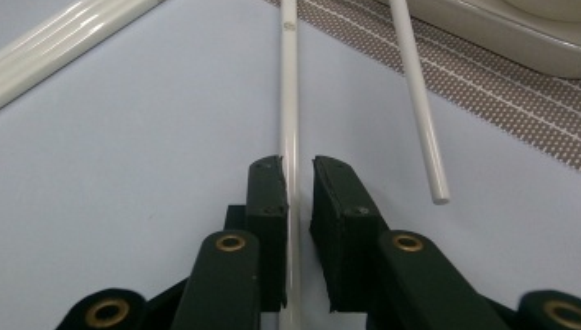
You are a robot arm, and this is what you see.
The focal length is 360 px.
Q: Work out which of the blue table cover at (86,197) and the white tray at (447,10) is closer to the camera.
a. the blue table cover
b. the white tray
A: a
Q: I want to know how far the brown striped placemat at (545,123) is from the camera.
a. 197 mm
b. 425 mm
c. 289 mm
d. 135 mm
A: d
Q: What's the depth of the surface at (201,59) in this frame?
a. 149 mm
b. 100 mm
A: a
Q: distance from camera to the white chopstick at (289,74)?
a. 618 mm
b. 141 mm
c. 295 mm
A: b
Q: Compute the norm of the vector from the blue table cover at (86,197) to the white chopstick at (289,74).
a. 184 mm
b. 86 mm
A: b
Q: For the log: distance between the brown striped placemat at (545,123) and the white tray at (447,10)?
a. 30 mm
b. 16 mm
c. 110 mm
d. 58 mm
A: d
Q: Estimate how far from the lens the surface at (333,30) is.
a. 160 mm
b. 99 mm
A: a
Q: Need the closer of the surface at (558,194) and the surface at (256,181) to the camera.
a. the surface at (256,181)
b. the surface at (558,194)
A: a
